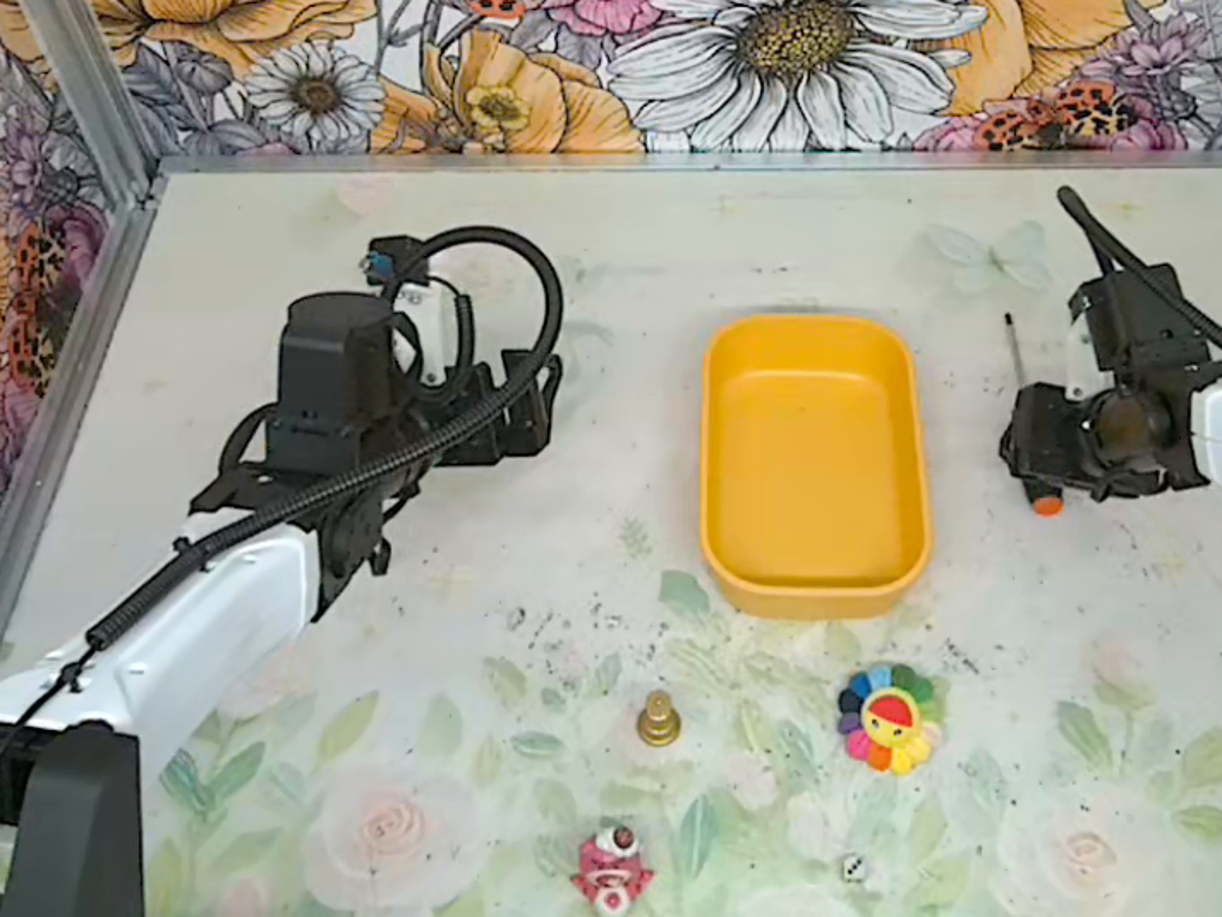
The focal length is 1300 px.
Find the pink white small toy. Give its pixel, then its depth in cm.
(610, 873), 78.8 cm
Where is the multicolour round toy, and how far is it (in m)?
(889, 720), 0.885 m
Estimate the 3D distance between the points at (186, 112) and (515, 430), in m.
0.61
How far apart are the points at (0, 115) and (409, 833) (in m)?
0.65
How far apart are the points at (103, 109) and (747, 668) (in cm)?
77.5
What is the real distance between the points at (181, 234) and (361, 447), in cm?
59.5
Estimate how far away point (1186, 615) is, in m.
0.95
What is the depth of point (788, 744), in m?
0.89
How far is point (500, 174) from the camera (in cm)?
125.6
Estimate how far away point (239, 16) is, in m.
1.16
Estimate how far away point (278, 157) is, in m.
1.28
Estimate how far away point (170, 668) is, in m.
0.52
